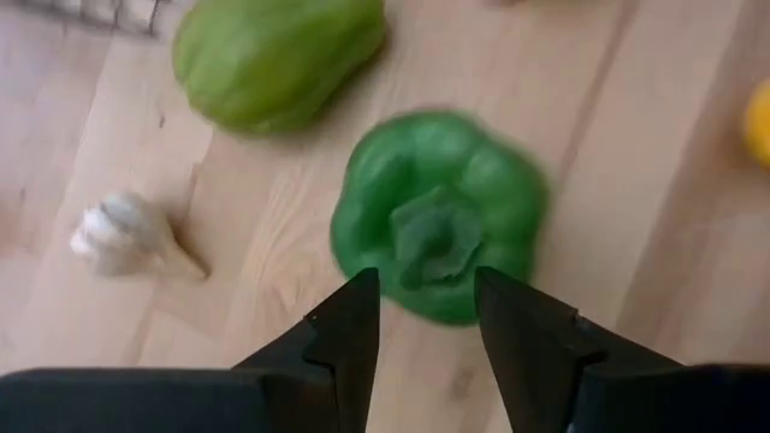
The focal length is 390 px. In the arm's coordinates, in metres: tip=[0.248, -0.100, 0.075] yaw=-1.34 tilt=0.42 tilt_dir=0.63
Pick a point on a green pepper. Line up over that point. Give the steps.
Green pepper: at (436, 214)
Where the gripper would land: (428, 281)
Error right in the picture ≈ 0.003 m
Error up in the picture ≈ 0.021 m
Picture right, in the arm's axes = (cos(yaw), sin(yaw)) = (cos(-1.34), sin(-1.34)) = (0.229, -0.973)
Picture up, in the arm's axes = (-sin(yaw), cos(yaw)) = (0.973, 0.229)
Move = error right × picture right + error up × picture up = 0.003 × (0.229, -0.973) + 0.021 × (0.973, 0.229) = (0.021, 0.002) m
New position = tip + move = (0.248, -0.100) + (0.021, 0.002) = (0.269, -0.098) m
Length of the move = √(0.021² + 0.002²) = 0.021 m
Lined up to begin with (within 0.02 m)? 0.021 ≥ 0.02, so no
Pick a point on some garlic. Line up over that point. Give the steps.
Garlic: at (124, 235)
Where the gripper would land: (428, 281)
Error right in the picture ≈ -0.156 m
Error up in the picture ≈ 0.015 m
Picture right, in the arm's axes = (cos(yaw), sin(yaw)) = (cos(-1.34), sin(-1.34)) = (0.229, -0.973)
Picture up, in the arm's axes = (-sin(yaw), cos(yaw)) = (0.973, 0.229)
Move = error right × picture right + error up × picture up = -0.156 × (0.229, -0.973) + 0.015 × (0.973, 0.229) = (-0.021, 0.155) m
New position = tip + move = (0.248, -0.100) + (-0.021, 0.155) = (0.227, 0.055) m
Length of the move = √((-0.021)² + 0.155²) = 0.156 m
Lined up to begin with (within 0.02 m)? 0.156 ≥ 0.02, so no
